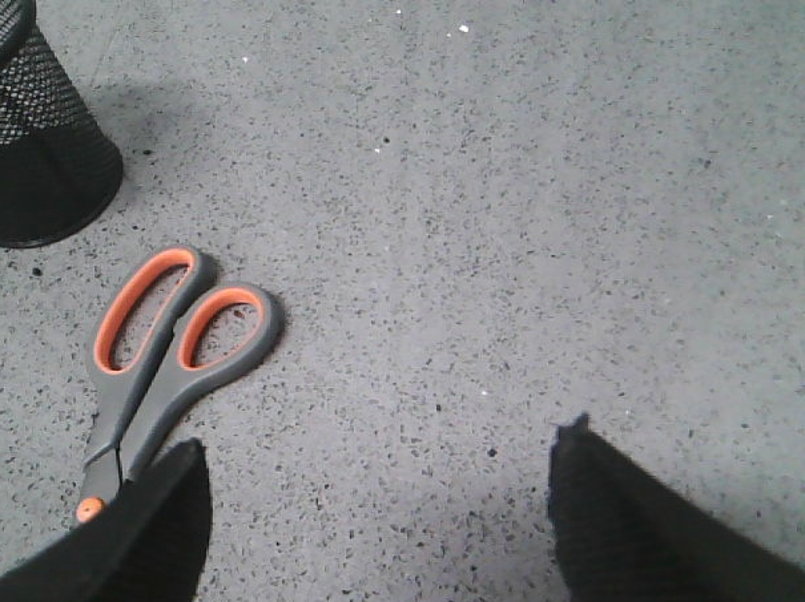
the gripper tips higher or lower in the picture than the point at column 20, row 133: Lower
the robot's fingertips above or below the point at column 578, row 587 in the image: Above
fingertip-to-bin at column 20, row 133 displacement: Left 0.153 m; up 0.041 m; forward 0.192 m
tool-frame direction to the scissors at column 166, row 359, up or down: Down
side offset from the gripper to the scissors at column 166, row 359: Left 0.089 m
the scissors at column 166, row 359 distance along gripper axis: 0.149 m
